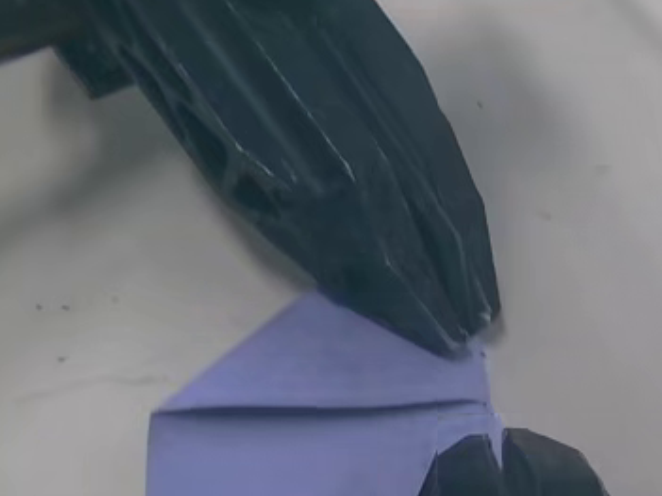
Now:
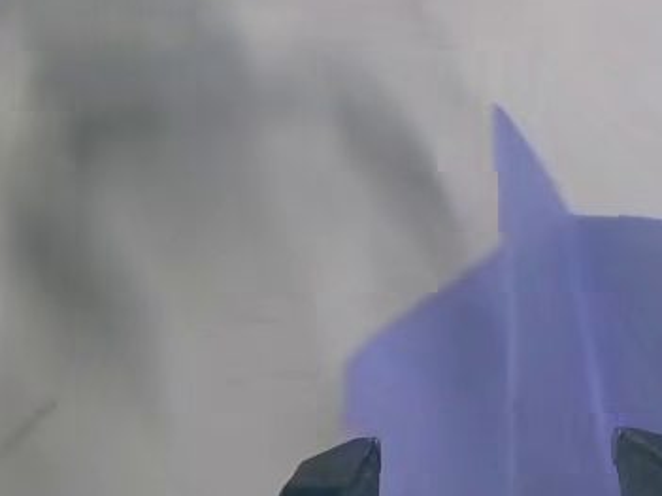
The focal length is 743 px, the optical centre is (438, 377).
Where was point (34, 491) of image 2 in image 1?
out of view
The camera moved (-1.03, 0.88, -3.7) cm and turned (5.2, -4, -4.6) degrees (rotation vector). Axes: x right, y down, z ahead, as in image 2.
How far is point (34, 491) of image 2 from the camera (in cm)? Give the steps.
Match in image 1: out of view, so can't triangulate
Estimated depth ~ 13.8 cm
